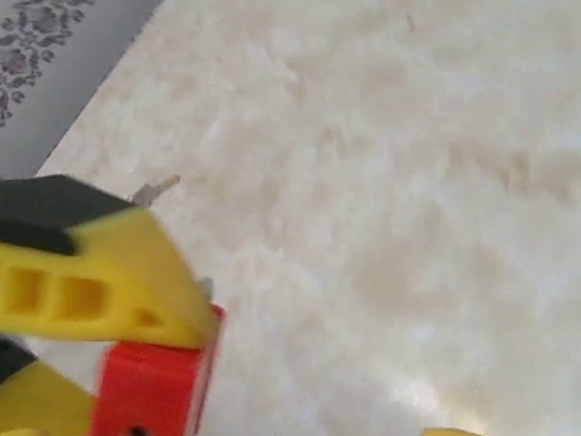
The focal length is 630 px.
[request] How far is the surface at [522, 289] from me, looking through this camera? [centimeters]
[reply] 29.1 centimeters
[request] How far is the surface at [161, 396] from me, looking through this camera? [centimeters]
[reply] 12.7 centimeters
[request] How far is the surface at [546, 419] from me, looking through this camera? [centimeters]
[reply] 25.8 centimeters
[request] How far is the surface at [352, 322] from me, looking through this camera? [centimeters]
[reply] 33.4 centimeters
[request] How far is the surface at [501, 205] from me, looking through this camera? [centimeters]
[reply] 31.8 centimeters
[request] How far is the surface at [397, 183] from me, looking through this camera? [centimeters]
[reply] 36.4 centimeters
